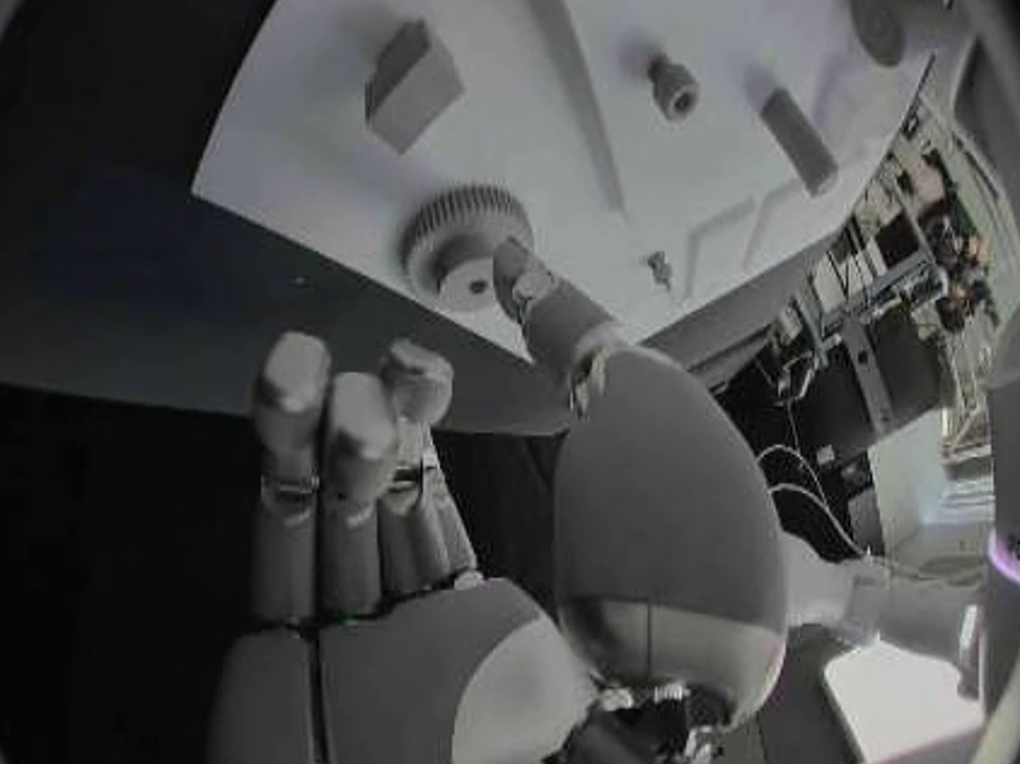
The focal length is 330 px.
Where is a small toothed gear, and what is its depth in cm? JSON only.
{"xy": [445, 250], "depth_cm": 12.8}
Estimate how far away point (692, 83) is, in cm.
6.5
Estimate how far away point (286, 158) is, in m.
0.086
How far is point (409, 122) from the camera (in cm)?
6.5
